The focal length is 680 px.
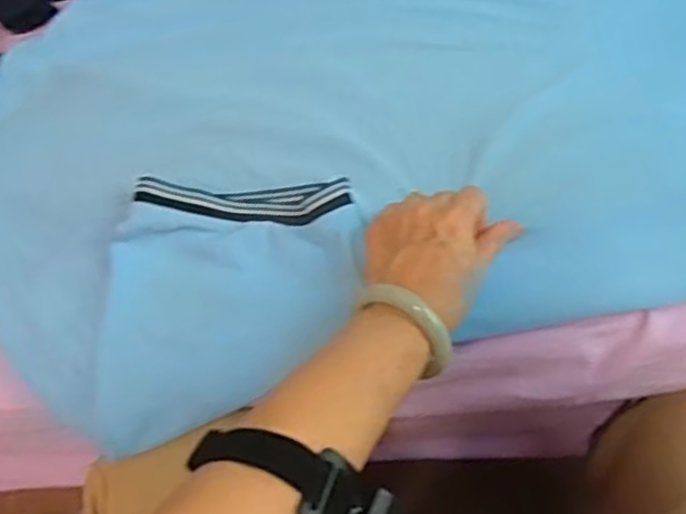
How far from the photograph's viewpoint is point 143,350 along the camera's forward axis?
0.471 meters

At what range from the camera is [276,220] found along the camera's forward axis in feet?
1.600

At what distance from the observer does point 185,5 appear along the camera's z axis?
594 mm

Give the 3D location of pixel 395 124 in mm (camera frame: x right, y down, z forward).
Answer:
(44, -107, 534)

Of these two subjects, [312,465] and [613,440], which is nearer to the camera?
[312,465]

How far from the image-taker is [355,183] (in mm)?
505

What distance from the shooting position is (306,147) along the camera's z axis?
51.9 cm

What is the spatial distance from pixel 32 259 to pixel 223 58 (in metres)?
0.208

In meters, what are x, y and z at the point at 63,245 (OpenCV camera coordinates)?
(-0.180, -0.012, 0.491)

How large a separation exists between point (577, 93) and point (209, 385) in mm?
353

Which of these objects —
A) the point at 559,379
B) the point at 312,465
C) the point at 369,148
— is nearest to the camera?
the point at 312,465

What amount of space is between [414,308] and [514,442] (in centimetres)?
25.0

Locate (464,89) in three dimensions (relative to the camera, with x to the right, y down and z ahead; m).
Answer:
(0.102, -0.139, 0.545)

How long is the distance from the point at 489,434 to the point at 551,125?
0.884 feet

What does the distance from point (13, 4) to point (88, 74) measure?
118 millimetres

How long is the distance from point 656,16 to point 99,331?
50.8 centimetres

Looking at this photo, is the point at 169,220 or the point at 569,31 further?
the point at 569,31

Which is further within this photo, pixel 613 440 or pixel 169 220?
pixel 613 440

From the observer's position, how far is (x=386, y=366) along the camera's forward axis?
0.403 meters

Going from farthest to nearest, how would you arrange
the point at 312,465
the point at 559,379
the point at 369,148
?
the point at 369,148 → the point at 559,379 → the point at 312,465

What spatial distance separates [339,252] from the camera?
0.477m

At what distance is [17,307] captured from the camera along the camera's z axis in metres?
0.483

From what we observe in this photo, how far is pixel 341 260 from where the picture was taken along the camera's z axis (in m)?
0.477
